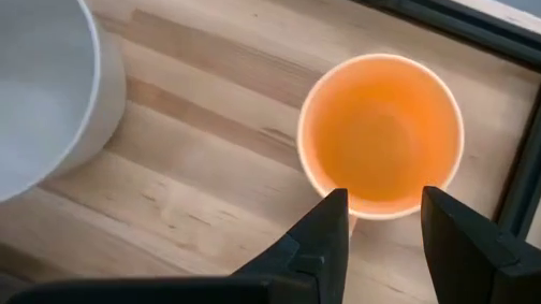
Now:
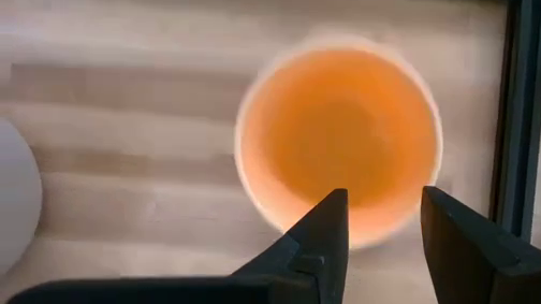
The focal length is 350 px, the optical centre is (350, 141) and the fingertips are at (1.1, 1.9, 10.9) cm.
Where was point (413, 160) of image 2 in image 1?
[431, 172]
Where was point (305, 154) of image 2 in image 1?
[341, 147]
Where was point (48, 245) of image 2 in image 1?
[111, 157]
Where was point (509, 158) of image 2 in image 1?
[512, 200]
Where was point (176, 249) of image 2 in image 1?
[207, 195]
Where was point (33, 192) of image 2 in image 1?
[115, 113]
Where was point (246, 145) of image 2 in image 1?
[306, 126]
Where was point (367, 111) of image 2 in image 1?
[404, 124]
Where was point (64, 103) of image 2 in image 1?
[161, 51]
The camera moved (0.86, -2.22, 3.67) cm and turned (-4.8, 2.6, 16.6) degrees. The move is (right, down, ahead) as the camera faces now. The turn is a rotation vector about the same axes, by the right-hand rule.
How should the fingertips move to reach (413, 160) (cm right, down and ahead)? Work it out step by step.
Same point in image 1: (431, 172)
Lens distortion: small
With the camera's turn undone = (431, 172) rotated by (4.8, -2.6, -16.6) degrees = (416, 121)
Parallax in y = 121 - 160 = -39 px
Pixels from centre = 121 - 141 = -20 px
Depth = (focal length * move down - pixels from centre * move ahead) / parallax = (350 * (-2.22) - (-20) * 3.67) / (-39) = (-777 - (-73.4)) / (-39) = -703.6 / (-39) = 18.0 cm
Right of the camera = (x - centre x) * depth / focal length = (413 - 350) * 18.0 / 350 = 3.2 cm
Down from the camera = (y - centre y) * depth / focal length = (160 - 141) * 18.0 / 350 = 1.0 cm
Offset = (right, down, depth) - fingertips = (3.2, 1.0, 18.0) - (1.1, 1.9, 10.9) = (2.1, -0.9, 7.1) cm
Between the fingers? no
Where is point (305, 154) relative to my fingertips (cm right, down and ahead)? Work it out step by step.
Same point in image 1: (341, 147)
Lens distortion: small
With the camera's turn undone = (341, 147) rotated by (4.8, -2.6, -16.6) degrees = (323, 123)
Parallax in y = 123 - 154 = -31 px
Pixels from centre = 123 - 141 = -18 px
Depth = (focal length * move down - pixels from centre * move ahead) / parallax = (350 * (-2.22) - (-18) * 3.67) / (-31) = (-777 - (-66.06)) / (-31) = -710.94 / (-31) = 22.9 cm
Right of the camera = (x - centre x) * depth / focal length = (305 - 350) * 22.9 / 350 = -2.9 cm
Down from the camera = (y - centre y) * depth / focal length = (154 - 141) * 22.9 / 350 = 0.9 cm
Offset = (right, down, depth) - fingertips = (-2.9, 0.9, 22.9) - (1.1, 1.9, 10.9) = (-4.0, -1.0, 12.0) cm
Between the fingers? no
